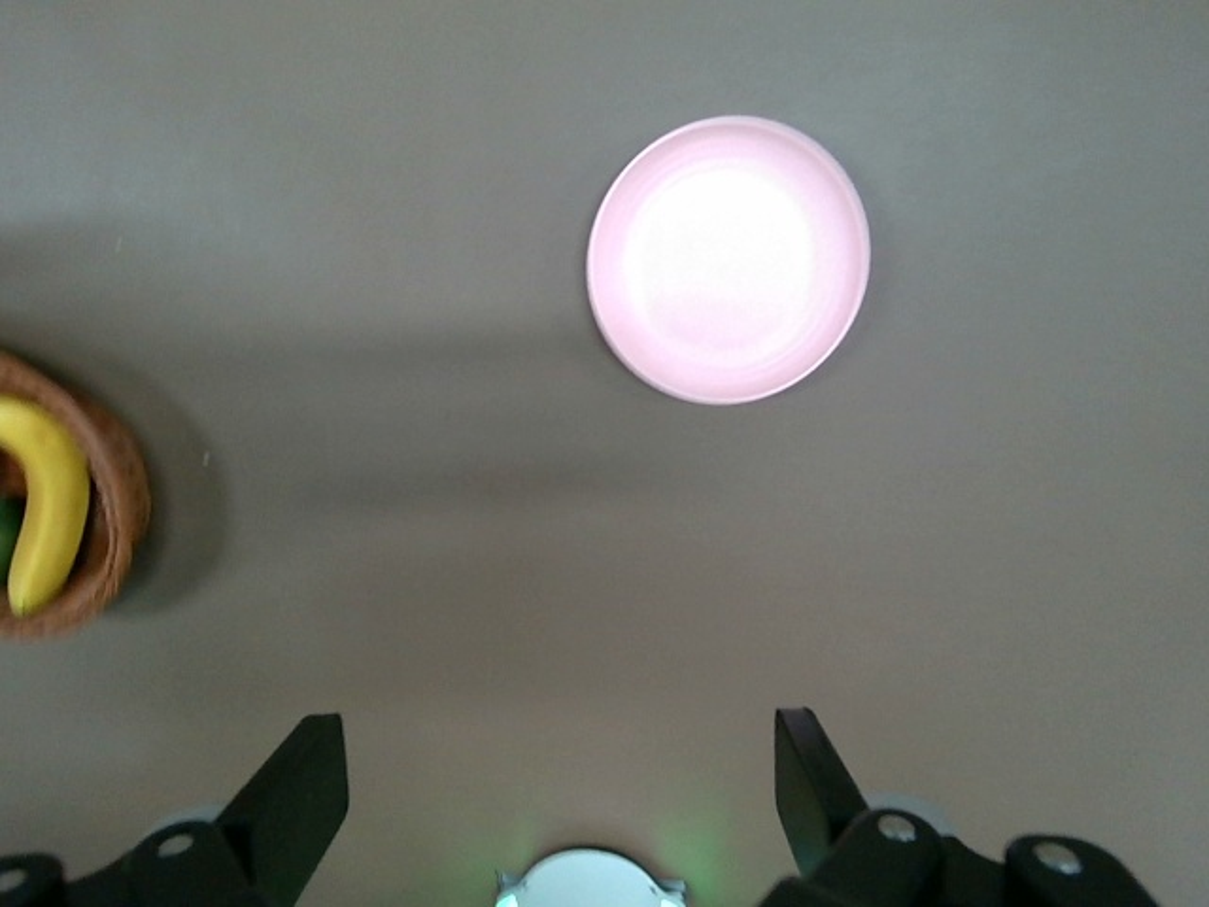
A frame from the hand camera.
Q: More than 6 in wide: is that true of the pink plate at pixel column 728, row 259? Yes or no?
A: Yes
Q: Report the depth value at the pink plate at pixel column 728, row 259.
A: The depth is 535 mm.
